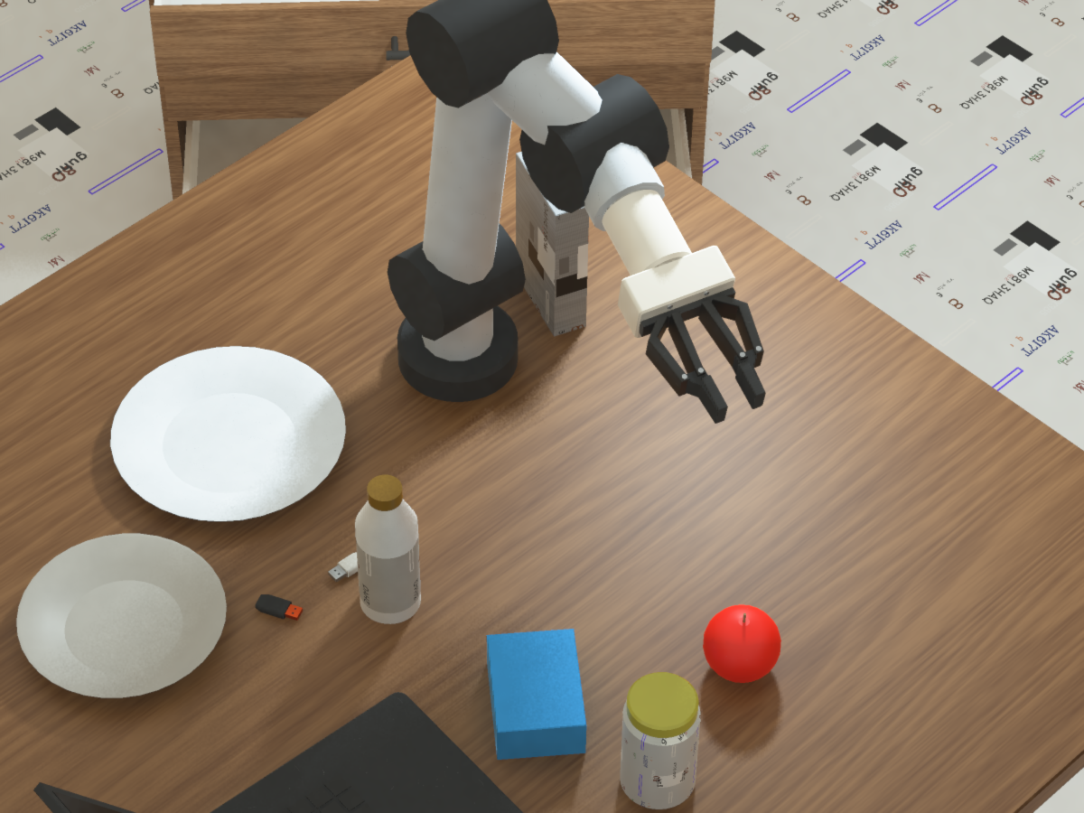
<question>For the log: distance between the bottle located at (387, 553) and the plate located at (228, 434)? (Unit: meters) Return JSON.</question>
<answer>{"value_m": 0.29}</answer>
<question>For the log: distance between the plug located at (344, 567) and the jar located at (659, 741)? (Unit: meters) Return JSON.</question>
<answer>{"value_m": 0.38}</answer>
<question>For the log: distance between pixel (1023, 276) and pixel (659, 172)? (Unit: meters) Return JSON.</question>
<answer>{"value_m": 1.09}</answer>
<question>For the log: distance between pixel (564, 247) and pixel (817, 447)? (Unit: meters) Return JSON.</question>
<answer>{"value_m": 0.30}</answer>
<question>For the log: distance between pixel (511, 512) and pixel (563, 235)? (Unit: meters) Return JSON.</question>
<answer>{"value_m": 0.27}</answer>
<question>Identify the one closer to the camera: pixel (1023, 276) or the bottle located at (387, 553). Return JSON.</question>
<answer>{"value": "bottle located at (387, 553)"}</answer>
